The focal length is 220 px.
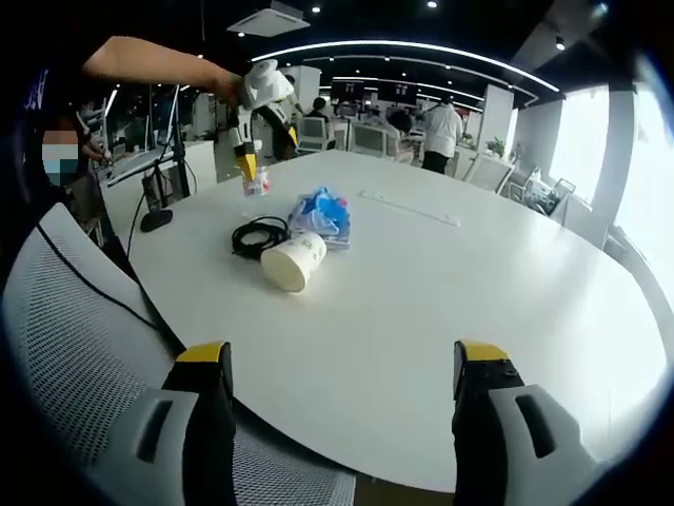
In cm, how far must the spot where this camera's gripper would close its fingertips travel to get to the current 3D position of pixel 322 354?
12.8

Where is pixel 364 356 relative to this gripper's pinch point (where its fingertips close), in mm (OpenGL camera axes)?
(18, -68, -107)

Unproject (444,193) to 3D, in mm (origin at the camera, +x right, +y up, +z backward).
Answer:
(391, 209, -750)

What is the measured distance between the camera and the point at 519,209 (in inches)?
30.25

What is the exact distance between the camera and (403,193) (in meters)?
0.692

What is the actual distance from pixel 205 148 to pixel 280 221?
6.060 ft

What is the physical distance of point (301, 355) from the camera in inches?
9.07

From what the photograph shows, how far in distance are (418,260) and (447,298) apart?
3.92 inches

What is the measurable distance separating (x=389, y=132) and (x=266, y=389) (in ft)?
7.796

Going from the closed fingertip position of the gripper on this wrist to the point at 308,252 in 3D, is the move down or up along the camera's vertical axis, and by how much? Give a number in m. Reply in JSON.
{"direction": "up", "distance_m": 0.051}

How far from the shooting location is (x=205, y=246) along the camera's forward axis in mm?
384

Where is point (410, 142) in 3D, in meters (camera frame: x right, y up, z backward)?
(0.848, 1.286, -2.385)

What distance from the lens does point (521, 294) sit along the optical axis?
325 millimetres

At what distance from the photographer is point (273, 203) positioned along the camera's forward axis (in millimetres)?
553

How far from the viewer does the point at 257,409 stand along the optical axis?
0.169m

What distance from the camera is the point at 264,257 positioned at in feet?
0.982

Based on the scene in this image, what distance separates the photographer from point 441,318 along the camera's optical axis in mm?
285

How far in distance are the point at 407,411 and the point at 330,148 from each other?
3247 millimetres

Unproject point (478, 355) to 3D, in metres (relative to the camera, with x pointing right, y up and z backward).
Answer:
(0.065, -0.050, -0.081)

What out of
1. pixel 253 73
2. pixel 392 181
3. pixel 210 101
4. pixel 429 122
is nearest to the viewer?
pixel 253 73

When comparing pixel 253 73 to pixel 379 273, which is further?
pixel 379 273

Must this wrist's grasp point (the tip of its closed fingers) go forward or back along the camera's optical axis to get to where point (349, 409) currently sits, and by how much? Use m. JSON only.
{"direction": "forward", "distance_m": 0.053}

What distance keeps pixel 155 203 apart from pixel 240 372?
2.606 m

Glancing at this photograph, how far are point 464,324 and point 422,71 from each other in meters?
6.189

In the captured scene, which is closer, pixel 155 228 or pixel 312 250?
pixel 312 250

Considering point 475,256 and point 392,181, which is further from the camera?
point 392,181

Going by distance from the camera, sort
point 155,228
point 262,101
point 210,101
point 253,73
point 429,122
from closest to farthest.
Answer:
point 253,73, point 262,101, point 155,228, point 429,122, point 210,101
